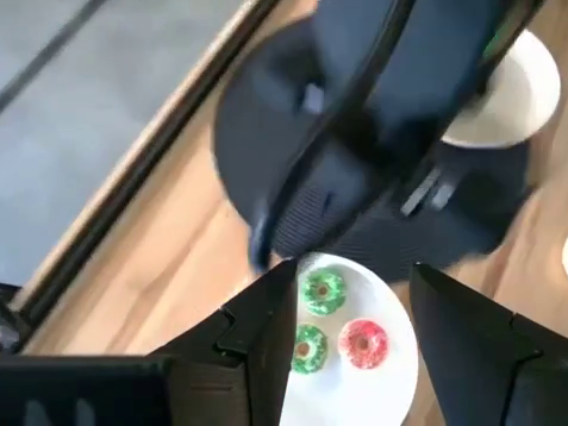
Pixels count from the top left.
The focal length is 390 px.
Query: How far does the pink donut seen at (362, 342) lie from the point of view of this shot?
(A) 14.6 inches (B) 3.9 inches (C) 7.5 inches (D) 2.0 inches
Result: (A)
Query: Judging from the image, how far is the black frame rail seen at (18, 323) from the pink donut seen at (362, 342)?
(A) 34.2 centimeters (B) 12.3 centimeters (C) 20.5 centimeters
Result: (A)
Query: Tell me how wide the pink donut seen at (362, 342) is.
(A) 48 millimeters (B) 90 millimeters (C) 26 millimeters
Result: (A)
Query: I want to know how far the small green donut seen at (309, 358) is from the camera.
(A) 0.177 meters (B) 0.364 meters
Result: (B)
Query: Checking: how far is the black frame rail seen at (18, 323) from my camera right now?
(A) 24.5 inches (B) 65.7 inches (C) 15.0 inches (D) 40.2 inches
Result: (C)
